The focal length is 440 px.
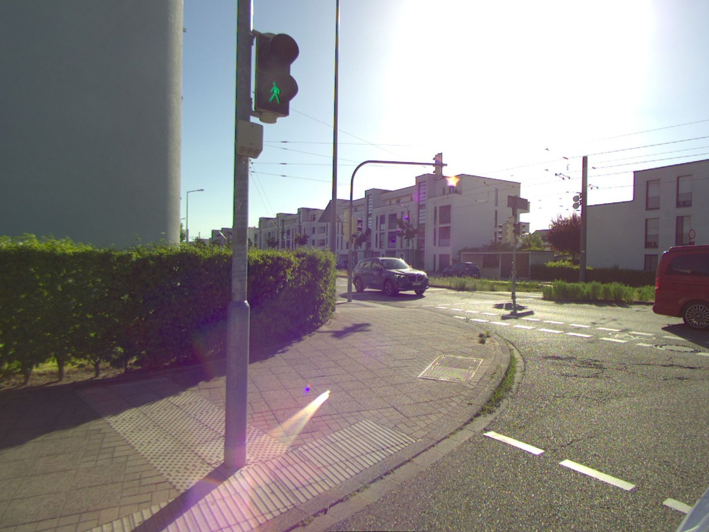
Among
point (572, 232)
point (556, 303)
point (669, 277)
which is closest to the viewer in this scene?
point (669, 277)

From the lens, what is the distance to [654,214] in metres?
32.5

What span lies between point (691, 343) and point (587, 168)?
30701 millimetres

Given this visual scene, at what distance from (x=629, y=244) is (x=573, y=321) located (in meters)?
30.8

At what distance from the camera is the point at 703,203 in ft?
96.7

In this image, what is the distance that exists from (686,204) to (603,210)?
662 centimetres

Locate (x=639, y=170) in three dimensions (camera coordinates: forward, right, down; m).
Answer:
(33.56, 24.59, -7.50)

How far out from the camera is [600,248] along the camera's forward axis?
120ft

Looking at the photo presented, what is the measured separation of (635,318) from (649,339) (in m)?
3.18

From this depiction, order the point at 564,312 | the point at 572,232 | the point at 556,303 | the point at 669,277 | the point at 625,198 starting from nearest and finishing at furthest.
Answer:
the point at 669,277, the point at 564,312, the point at 556,303, the point at 625,198, the point at 572,232

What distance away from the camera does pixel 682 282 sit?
31.3 feet

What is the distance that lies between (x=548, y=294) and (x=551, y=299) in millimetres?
1526

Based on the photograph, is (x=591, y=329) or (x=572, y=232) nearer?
(x=591, y=329)

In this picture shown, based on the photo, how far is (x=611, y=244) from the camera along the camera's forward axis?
3581 cm

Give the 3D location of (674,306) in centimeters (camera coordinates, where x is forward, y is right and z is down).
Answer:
(973, 800, 93)

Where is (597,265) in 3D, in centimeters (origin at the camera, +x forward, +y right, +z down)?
(3693, 2311, -7)

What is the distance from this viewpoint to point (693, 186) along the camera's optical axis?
30.1m

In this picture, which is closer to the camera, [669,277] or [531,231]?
[669,277]

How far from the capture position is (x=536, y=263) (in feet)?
126

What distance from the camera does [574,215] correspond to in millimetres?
44159

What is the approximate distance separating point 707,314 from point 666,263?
139 centimetres

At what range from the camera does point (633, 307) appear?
12784 mm

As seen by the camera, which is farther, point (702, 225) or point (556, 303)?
point (702, 225)
